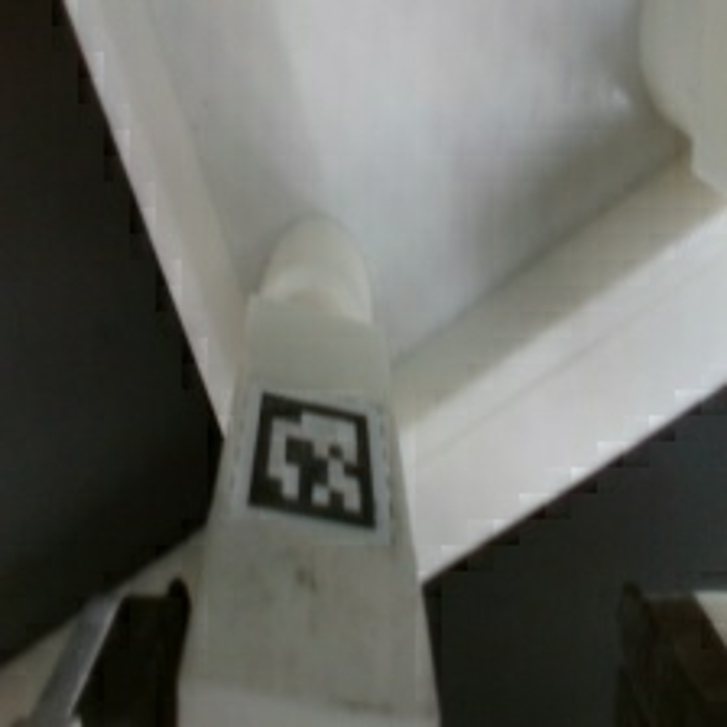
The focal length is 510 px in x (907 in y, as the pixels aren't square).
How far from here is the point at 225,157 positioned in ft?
0.47

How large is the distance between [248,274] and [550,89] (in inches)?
3.51

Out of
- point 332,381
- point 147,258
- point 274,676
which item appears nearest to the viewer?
point 274,676

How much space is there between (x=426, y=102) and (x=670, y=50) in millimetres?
59

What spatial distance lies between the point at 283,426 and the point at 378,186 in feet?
0.21

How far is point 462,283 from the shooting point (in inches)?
5.95

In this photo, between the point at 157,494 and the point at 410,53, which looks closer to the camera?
the point at 410,53

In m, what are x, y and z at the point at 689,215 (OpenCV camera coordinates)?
(0.078, -0.019, 0.125)

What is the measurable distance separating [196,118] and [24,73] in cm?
4.7

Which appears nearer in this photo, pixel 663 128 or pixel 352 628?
pixel 352 628

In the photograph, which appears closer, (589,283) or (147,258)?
(589,283)

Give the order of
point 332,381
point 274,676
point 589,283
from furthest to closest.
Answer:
point 589,283 > point 332,381 > point 274,676

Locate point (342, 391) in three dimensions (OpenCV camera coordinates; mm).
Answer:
(-5, 4, 103)

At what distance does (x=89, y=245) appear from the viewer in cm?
15.0

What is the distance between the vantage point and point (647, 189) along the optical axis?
0.14m

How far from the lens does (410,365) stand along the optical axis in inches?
5.96

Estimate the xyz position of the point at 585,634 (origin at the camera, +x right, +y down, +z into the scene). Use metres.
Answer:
(0.078, 0.056, 0.185)

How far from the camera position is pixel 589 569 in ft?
0.59

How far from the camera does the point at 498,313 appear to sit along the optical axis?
0.471ft

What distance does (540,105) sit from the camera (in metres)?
0.14

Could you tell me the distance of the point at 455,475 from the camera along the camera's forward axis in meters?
0.14

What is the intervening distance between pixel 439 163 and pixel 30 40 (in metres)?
0.11

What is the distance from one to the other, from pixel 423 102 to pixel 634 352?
0.07m
